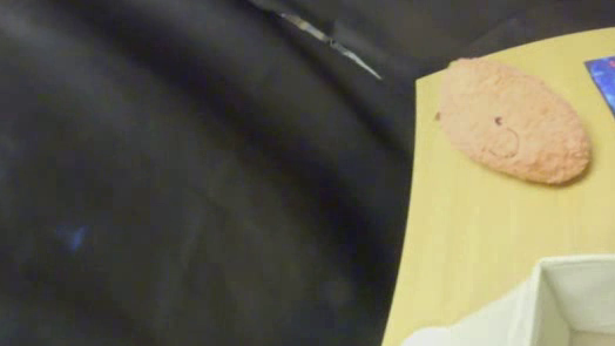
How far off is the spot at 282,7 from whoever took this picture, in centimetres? 64.9 centimetres
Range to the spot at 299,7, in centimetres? 65.3 centimetres
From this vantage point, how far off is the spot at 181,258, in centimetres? 41.2 centimetres
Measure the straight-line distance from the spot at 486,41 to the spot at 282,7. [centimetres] 36.1 centimetres
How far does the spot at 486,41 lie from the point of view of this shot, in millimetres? 611 millimetres
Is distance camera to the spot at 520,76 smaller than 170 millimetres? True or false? false
